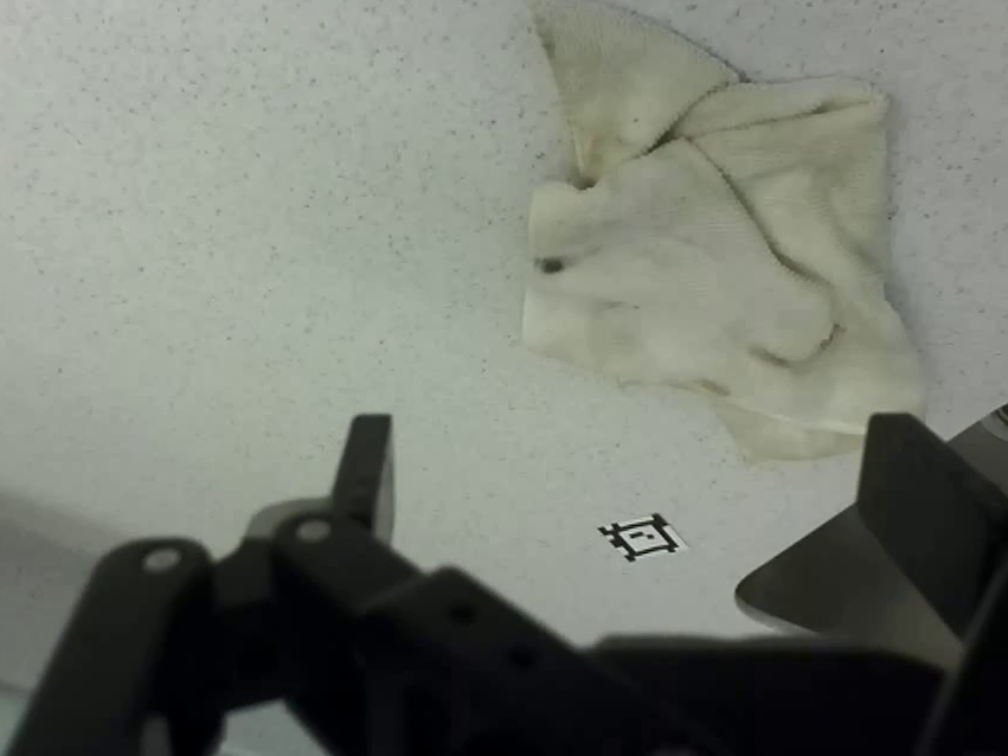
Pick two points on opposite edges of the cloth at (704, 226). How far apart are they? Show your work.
Physical size ≈ 14.7 cm
Edge pixels: (527, 224), (889, 230)
Size in the image = sqrt((889 - 527)^2 + (230 - 224)^2) = 362 px
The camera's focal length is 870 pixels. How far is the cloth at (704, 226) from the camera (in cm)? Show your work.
Depth = focal length * physical size / size in the image = 870 * 14.7 / 362 = 35.3 cm
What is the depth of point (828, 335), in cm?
39.5
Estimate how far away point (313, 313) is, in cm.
43.2
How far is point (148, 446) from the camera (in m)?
0.538
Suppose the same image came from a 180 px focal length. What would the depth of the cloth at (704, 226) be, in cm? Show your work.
Depth = focal length * physical size / size in the image = 180 * 14.7 / 362 = 7.3 cm
